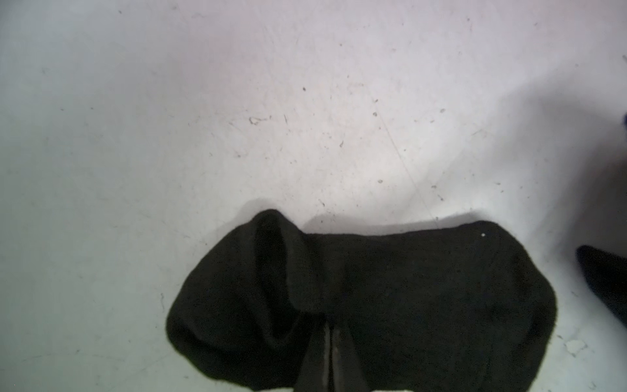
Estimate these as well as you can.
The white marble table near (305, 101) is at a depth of 9.7 cm.
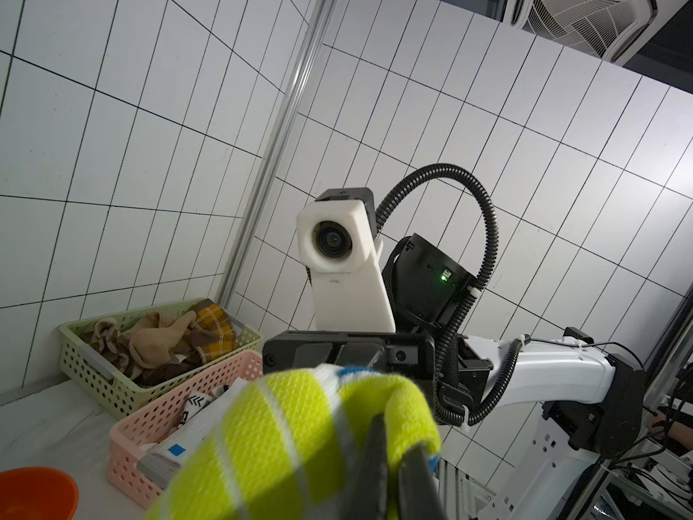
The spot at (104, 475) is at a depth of 45.8 cm.
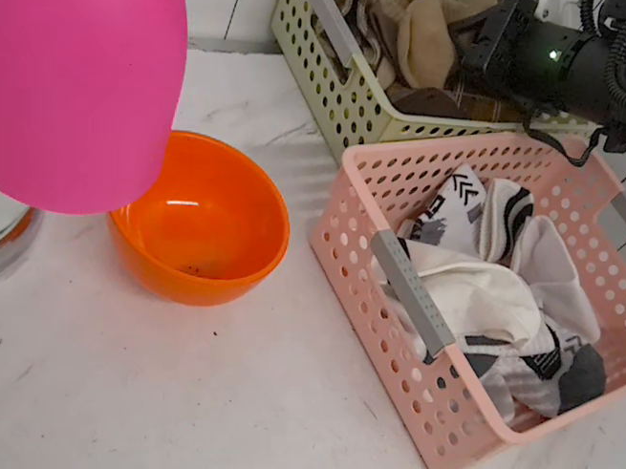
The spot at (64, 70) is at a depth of 21.8 cm.
